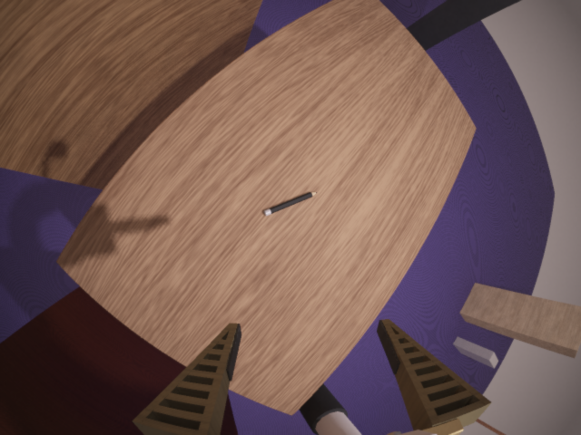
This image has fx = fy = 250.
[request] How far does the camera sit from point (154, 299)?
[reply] 33.3 cm.
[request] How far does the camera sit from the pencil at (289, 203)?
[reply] 39.2 cm.
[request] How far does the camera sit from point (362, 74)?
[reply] 44.6 cm.
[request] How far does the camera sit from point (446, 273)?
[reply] 175.6 cm.
